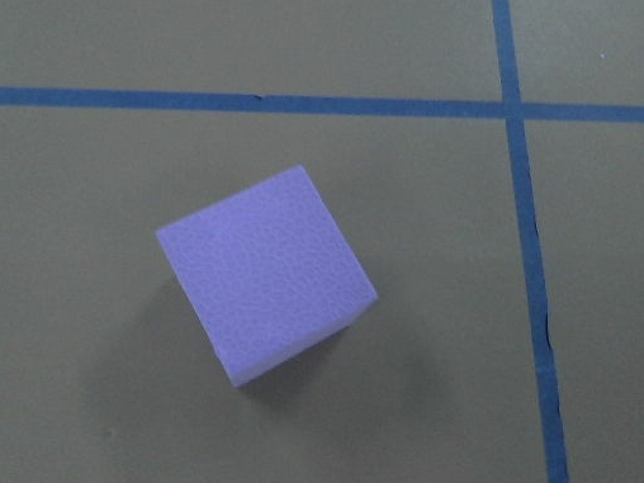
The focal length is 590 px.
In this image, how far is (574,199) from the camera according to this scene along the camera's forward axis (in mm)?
298

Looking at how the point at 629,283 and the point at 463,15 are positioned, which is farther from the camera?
the point at 463,15

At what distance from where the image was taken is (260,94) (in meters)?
0.295

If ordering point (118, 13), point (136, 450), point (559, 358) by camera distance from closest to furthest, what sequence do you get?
point (136, 450) → point (559, 358) → point (118, 13)

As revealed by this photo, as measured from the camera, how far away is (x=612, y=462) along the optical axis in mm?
262

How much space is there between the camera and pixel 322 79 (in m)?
0.301

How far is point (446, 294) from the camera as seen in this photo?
0.276 meters

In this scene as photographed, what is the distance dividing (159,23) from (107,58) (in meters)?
0.032

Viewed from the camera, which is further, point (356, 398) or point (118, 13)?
point (118, 13)

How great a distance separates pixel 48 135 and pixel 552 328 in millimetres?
253

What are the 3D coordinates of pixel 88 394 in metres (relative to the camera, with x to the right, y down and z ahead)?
(-0.099, 0.065, 0.246)

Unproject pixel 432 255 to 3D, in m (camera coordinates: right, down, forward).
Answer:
(0.053, 0.007, 0.281)

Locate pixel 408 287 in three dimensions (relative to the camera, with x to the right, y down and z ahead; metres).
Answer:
(0.041, 0.021, 0.275)

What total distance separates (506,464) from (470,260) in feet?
0.307

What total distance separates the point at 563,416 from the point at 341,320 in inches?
5.22

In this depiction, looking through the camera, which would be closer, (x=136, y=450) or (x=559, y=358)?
(x=136, y=450)

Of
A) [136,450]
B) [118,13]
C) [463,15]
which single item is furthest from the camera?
[463,15]

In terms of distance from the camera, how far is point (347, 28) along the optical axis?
1.022ft

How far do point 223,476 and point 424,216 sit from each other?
0.149 meters

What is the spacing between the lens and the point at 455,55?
31.4cm

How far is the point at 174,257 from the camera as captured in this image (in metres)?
0.199

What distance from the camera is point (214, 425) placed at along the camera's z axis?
24.8 centimetres
